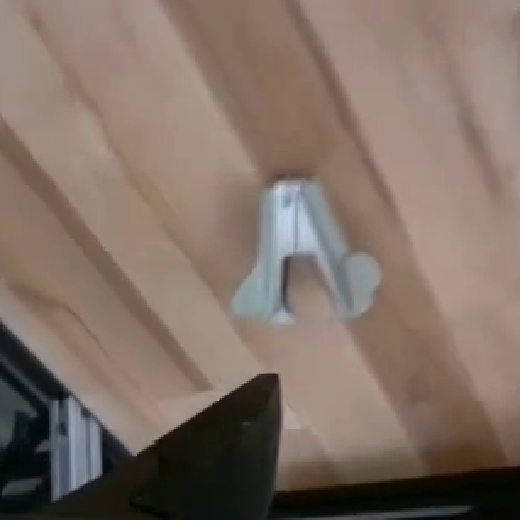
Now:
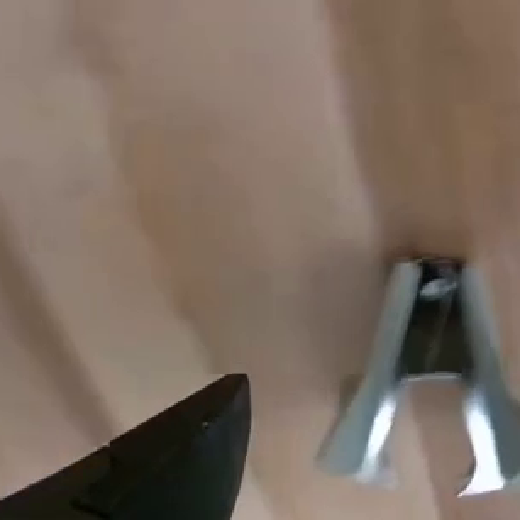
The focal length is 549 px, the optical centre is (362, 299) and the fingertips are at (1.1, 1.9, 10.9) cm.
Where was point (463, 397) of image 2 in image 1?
[318, 263]
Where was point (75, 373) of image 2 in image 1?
[124, 284]
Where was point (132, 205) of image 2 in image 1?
[129, 181]
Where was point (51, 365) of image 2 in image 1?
[111, 280]
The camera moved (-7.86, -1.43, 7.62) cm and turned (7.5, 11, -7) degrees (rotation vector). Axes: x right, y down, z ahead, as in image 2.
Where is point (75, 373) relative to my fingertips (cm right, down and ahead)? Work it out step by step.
Same point in image 1: (124, 284)
Lens distortion: small
Without the rotation = (124, 284) rotated by (-7.5, -11, 7) degrees = (-15, 319)
Parallax in x = -15 - 75 = -90 px
Pixels from centre = -15 - 362 = -377 px
Depth = (focal length × move right - pixels from centre × move ahead) / parallax = (549 × (-7.86) - (-377) × 7.62) / (-90) = (-4315.14 - (-2872.74)) / (-90) = -1442.4 / (-90) = 16.0 cm
Right of the camera = (x - centre x) × depth / focal length = (75 - 362) × 16.0 / 549 = -8.4 cm
Down from the camera = (y - centre y) × depth / focal length = (373 - 299) × 16.0 / 549 = 2.2 cm
Offset = (right, down, depth) - fingertips = (-8.4, 2.2, 16.0) - (1.1, 1.9, 10.9) = (-9.5, 0.3, 5.1) cm
If I closed now, would that point be between the fingertips? no
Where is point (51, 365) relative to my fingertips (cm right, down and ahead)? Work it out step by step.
Same point in image 1: (111, 280)
Lens distortion: small
Without the rotation = (111, 280) rotated by (-7.5, -11, 7) degrees = (-30, 313)
Parallax in x = -30 - 51 = -81 px
Pixels from centre = -30 - 362 = -392 px
Depth = (focal length × move right - pixels from centre × move ahead) / parallax = (549 × (-7.86) - (-392) × 7.62) / (-81) = (-4315.14 - (-2987.04)) / (-81) = -1328.1 / (-81) = 16.4 cm
Right of the camera = (x - centre x) × depth / focal length = (51 - 362) × 16.4 / 549 = -9.3 cm
Down from the camera = (y - centre y) × depth / focal length = (365 - 299) × 16.4 / 549 = 2.0 cm
Offset = (right, down, depth) - fingertips = (-9.3, 2.0, 16.4) - (1.1, 1.9, 10.9) = (-10.4, 0.1, 5.5) cm
If I closed now, would that point be between the fingertips? no
